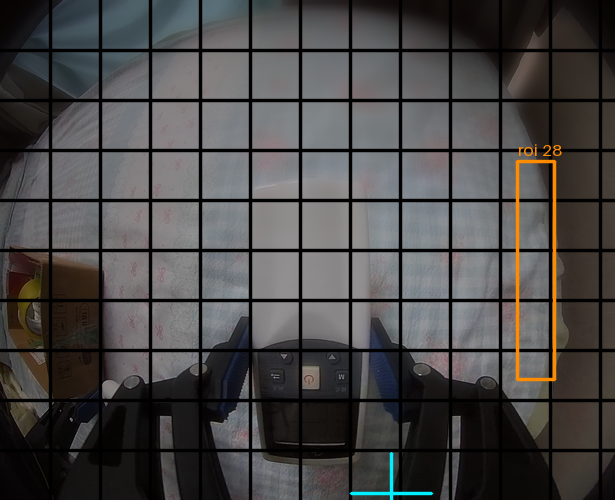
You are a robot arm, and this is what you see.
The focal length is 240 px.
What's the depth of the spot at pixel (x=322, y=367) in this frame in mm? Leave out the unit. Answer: 97
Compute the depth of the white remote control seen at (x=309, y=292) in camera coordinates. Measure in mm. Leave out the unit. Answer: 100
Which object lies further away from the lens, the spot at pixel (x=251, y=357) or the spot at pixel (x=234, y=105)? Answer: spot at pixel (x=234, y=105)
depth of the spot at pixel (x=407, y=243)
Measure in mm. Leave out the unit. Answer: 195
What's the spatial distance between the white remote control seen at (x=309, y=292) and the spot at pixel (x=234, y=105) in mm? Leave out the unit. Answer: 265
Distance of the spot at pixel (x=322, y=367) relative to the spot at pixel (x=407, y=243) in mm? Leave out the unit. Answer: 139
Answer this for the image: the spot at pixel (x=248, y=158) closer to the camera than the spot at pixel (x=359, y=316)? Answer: no
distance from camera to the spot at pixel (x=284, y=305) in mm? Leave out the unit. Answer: 101
